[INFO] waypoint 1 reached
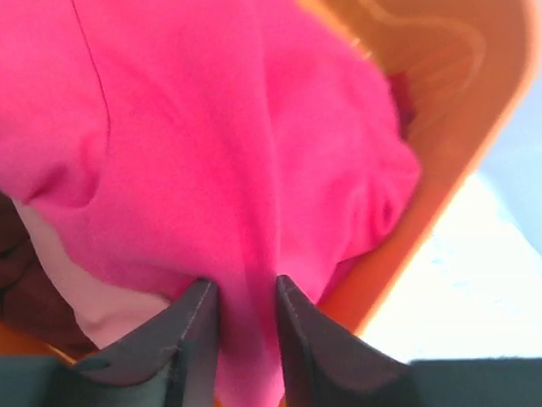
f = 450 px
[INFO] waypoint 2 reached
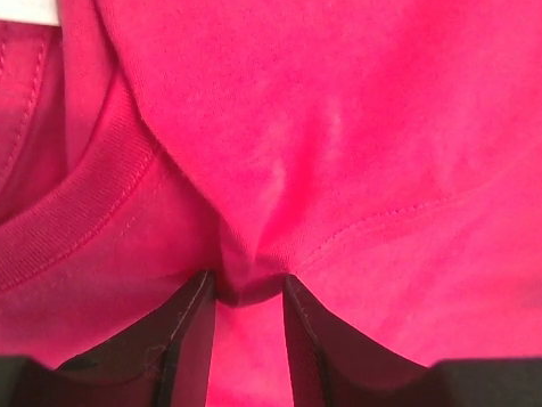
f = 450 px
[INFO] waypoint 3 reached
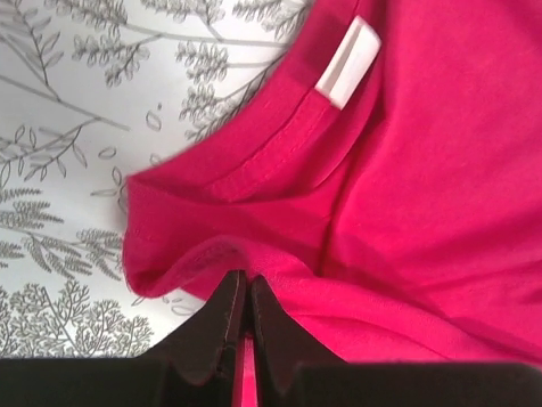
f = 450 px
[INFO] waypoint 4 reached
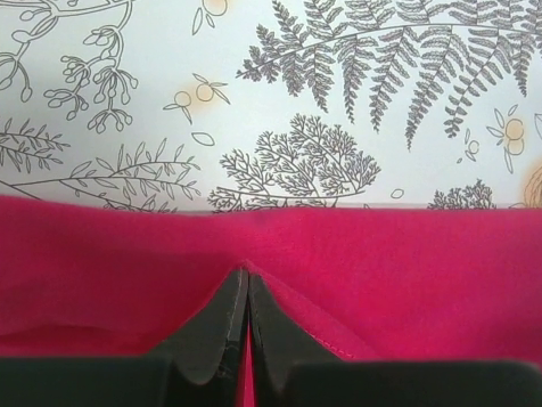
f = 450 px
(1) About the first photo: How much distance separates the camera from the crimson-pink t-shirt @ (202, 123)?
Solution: About 141 mm
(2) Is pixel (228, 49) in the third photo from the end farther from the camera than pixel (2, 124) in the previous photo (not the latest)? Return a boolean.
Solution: False
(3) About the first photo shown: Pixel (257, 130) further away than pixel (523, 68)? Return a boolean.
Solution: False
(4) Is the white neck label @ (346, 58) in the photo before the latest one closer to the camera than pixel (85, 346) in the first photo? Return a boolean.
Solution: True
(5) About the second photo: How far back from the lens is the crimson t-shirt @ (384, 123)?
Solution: About 138 mm
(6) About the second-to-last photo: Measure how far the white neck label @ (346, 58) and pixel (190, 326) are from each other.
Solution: About 106 mm
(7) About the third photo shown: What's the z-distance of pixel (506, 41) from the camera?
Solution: About 184 mm
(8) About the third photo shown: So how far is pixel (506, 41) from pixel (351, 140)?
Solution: About 74 mm
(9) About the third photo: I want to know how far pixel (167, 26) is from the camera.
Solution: About 152 mm
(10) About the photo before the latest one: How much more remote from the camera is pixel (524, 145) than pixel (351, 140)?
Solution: About 31 mm
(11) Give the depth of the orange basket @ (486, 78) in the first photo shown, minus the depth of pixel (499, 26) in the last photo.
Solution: 92 mm
